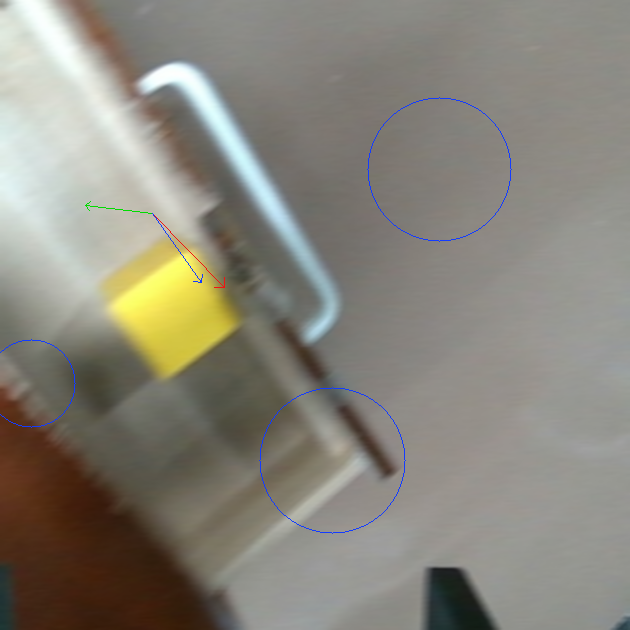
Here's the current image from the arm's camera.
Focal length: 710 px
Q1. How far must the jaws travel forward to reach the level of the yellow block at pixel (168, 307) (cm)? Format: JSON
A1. {"answer_cm": 19.8}

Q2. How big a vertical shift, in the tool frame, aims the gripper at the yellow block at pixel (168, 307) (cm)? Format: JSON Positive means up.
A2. {"up_cm": 5.5}

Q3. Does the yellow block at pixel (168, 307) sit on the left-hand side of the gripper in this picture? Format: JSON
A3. {"answer": true}

